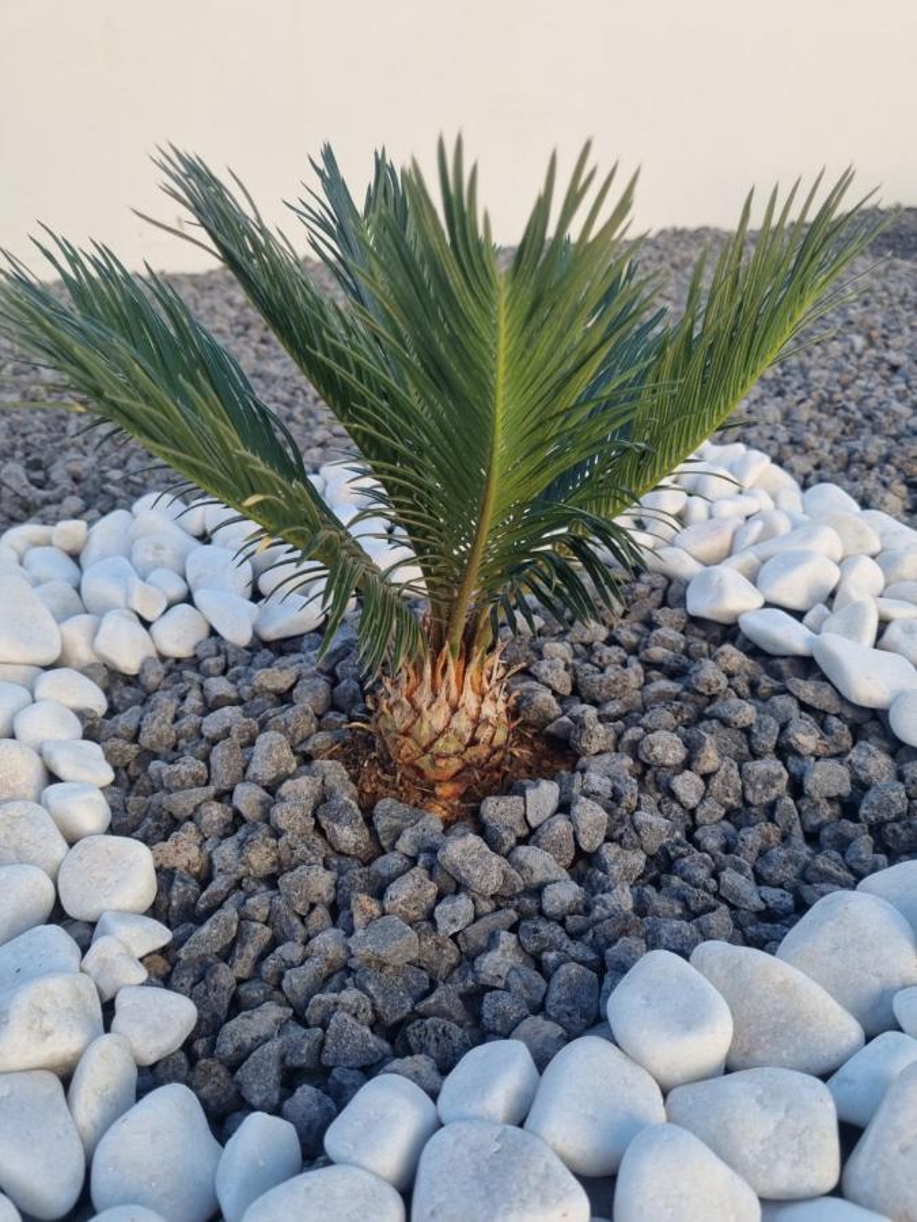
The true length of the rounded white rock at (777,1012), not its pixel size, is 8 cm.
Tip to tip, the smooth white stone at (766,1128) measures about 7 cm.
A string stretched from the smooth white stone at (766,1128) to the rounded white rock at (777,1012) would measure 7 cm.
